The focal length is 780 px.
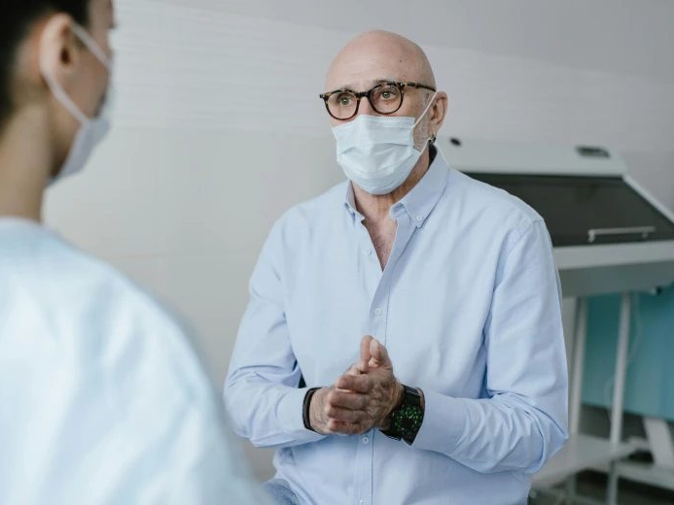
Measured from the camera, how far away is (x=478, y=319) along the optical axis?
1.51 m

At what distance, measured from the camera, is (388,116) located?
167cm

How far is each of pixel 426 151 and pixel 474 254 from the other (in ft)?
0.98

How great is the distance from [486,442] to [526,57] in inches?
81.1

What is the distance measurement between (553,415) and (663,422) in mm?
2172

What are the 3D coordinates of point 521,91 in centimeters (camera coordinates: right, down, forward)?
(72, -63, 307)

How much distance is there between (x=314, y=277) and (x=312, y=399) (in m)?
0.30

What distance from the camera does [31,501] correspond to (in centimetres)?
48

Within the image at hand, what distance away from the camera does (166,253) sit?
2.07 m

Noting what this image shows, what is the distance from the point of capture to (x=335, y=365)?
159cm

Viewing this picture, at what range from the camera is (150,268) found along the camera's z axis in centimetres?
205

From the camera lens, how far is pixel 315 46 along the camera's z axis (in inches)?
92.5

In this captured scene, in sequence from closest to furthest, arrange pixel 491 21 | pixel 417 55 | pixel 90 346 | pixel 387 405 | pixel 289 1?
pixel 90 346 → pixel 387 405 → pixel 417 55 → pixel 289 1 → pixel 491 21

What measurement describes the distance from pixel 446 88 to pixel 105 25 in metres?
2.24

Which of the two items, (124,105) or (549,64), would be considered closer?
(124,105)

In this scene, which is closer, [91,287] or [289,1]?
[91,287]

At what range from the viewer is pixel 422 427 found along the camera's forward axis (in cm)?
139

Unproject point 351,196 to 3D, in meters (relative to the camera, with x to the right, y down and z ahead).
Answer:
(0.03, -0.12, 1.72)

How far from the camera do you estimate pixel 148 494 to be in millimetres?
475

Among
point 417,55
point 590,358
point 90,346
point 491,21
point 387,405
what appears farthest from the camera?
point 590,358

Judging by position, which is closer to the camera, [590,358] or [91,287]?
[91,287]

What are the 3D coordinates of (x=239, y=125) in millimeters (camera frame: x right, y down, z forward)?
(-270, -353, 2178)

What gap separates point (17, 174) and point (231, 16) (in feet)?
5.56
